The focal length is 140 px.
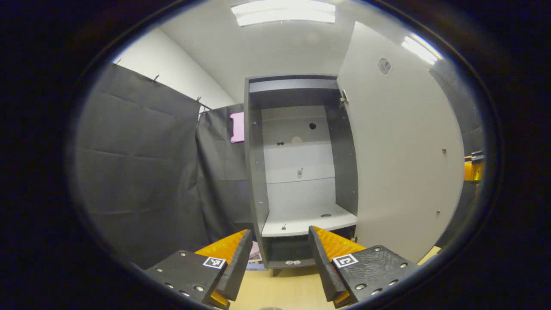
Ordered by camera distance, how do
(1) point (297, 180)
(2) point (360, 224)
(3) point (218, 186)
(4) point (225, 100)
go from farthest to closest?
(4) point (225, 100) → (3) point (218, 186) → (1) point (297, 180) → (2) point (360, 224)

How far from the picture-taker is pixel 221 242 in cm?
9.9

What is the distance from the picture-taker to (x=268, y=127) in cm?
74.9

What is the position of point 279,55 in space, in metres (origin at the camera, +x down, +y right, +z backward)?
(-1.787, 0.067, -1.592)

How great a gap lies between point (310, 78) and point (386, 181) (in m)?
0.512

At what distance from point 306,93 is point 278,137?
310 millimetres

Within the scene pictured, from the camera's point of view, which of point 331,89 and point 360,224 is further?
point 331,89

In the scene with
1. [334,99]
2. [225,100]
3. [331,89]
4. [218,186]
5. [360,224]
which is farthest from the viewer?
[225,100]

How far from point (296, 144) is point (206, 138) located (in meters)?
0.850

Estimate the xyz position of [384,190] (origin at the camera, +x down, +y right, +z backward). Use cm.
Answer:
(10.3, 29.1, -27.2)

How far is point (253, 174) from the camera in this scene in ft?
1.442

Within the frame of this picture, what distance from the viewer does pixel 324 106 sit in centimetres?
72.2

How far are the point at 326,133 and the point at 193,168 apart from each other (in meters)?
1.056

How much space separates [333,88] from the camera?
46.8 centimetres

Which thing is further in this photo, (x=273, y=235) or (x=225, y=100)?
(x=225, y=100)

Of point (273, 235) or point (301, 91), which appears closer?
point (273, 235)

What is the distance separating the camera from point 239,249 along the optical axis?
0.089 m

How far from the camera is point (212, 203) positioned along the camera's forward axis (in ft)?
3.284

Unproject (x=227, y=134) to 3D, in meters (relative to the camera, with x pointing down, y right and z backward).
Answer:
(-0.222, -0.431, -1.162)

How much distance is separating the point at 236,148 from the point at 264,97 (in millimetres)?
672

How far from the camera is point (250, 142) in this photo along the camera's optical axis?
0.439 meters

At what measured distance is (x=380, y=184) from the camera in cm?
29.3

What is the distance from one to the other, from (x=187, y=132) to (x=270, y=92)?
3.001ft
